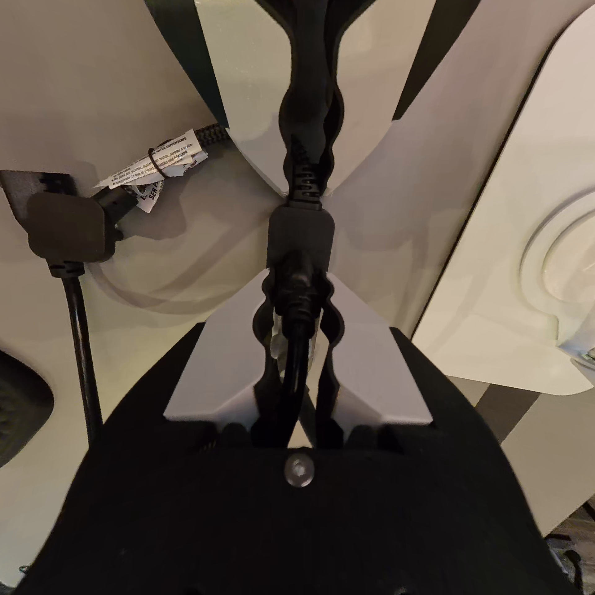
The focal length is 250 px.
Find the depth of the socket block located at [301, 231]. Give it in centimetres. Looks like 14.3 centimetres.
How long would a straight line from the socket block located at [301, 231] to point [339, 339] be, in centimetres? That's roughly 7.8 centimetres.
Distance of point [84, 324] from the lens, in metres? Point [84, 324] sits about 0.176 metres away.
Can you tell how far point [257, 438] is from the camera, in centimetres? It's 8.1 centimetres away.
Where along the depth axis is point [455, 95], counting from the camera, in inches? I'd say 5.3 inches.
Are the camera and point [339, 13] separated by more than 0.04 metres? yes
